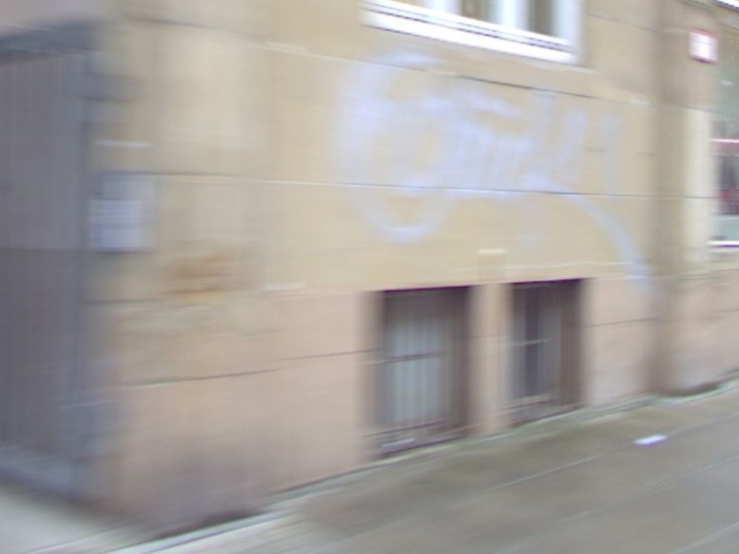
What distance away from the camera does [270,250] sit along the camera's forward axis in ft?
15.6

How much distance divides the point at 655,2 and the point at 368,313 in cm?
307

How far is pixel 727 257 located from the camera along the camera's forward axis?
8.12 m

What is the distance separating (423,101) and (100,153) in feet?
6.31

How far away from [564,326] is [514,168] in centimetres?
123

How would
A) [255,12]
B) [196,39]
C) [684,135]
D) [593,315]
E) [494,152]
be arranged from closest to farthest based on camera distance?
[196,39], [255,12], [494,152], [593,315], [684,135]

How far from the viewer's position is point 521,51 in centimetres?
612

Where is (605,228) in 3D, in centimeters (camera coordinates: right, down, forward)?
(156, -32, 689)

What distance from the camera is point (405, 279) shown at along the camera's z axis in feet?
18.0

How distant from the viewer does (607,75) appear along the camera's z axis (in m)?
6.83

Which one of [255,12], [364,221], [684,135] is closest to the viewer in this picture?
[255,12]

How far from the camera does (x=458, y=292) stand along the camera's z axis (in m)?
6.10

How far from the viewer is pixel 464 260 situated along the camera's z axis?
5.82 metres

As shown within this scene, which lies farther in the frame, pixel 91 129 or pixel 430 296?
pixel 430 296

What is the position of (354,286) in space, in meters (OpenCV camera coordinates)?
(-0.08, 0.04, 5.20)

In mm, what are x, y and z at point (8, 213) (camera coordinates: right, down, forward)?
(-1704, -284, 4589)

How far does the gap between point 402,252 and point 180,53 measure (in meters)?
1.81

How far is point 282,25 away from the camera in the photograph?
4.74 metres

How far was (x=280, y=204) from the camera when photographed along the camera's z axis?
480cm

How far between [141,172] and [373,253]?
156 cm

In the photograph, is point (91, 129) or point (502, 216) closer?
point (91, 129)

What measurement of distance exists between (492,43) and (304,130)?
5.60 feet
